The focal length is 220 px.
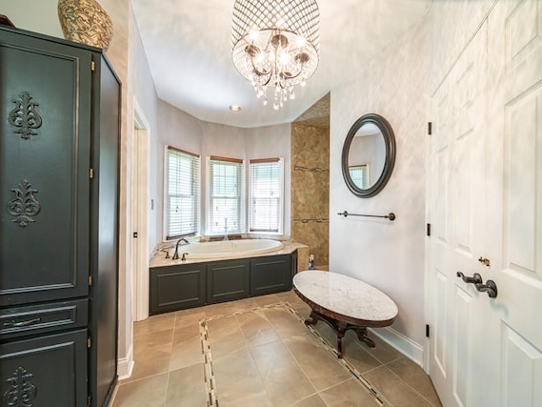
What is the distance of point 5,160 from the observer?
1050 mm

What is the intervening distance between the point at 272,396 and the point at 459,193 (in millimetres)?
1710

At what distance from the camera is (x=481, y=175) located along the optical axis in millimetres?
952

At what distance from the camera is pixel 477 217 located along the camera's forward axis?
982 mm

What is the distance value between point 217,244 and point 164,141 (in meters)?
1.83

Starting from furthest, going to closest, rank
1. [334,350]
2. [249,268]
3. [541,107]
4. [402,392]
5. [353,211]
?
1. [249,268]
2. [353,211]
3. [334,350]
4. [402,392]
5. [541,107]

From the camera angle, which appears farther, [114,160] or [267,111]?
[267,111]

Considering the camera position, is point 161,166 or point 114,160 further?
point 161,166

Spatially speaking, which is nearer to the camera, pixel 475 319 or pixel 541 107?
pixel 541 107

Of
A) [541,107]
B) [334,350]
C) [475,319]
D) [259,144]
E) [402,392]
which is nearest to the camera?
[541,107]

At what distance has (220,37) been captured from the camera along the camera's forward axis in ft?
6.67

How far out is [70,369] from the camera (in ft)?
3.76

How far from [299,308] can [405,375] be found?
1303mm

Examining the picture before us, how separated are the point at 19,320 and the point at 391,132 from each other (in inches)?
106

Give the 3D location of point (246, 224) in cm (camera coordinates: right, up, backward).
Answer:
(-46, -42, -444)

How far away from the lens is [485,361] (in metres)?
0.91

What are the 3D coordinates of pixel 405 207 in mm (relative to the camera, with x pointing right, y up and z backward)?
(1171, -34, -1846)

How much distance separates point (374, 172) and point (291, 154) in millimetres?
2129

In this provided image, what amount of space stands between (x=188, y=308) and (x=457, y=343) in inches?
105

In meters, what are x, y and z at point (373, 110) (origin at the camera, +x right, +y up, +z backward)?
(1.07, 0.96, -2.22)

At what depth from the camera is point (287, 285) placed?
3.33 m

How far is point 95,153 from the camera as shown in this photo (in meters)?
1.20

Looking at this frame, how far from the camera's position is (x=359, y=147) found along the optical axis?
7.94 feet
